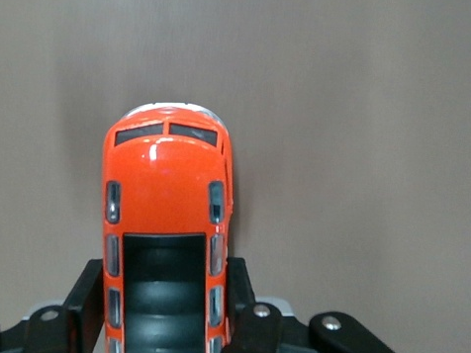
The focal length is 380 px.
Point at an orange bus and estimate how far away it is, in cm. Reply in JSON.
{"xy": [166, 161], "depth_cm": 12.6}
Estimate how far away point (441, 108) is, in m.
0.172
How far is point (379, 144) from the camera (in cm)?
17.3
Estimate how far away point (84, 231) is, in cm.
17.6
